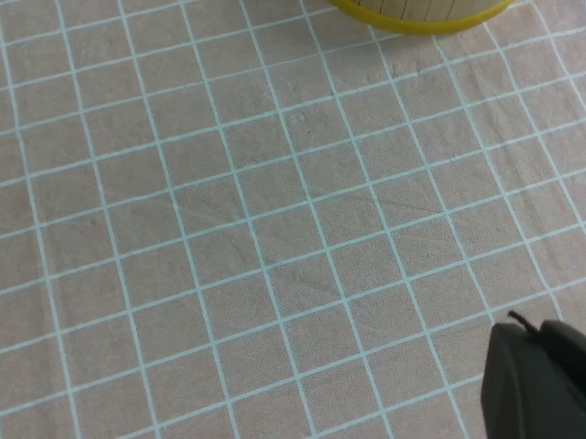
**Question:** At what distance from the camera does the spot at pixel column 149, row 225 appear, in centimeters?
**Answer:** It's roughly 40.4 cm from the lens.

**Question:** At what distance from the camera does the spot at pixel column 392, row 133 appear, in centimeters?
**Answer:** It's roughly 43.7 cm from the lens.

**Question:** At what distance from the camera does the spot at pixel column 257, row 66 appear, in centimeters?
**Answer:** It's roughly 45.1 cm from the lens.

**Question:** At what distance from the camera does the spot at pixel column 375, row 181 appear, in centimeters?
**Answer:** It's roughly 42.3 cm from the lens.

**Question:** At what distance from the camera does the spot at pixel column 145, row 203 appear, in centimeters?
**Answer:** It's roughly 40.9 cm from the lens.

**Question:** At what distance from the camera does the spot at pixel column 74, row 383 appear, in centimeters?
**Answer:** It's roughly 36.8 cm from the lens.

